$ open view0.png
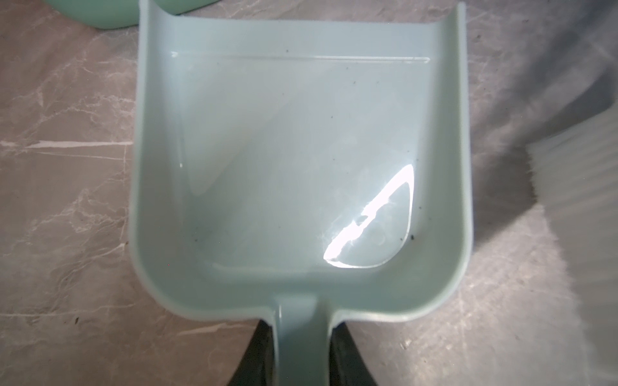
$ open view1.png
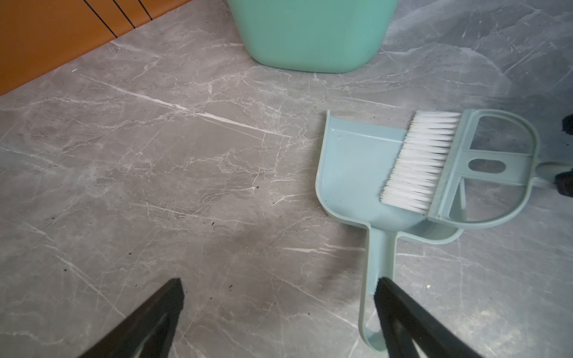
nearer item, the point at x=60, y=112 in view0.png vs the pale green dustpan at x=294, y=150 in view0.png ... pale green dustpan at x=294, y=150 in view0.png
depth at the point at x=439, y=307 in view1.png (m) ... 0.161
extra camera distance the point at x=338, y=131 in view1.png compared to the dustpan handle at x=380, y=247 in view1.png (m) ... 0.064
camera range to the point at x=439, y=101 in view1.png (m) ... 0.220
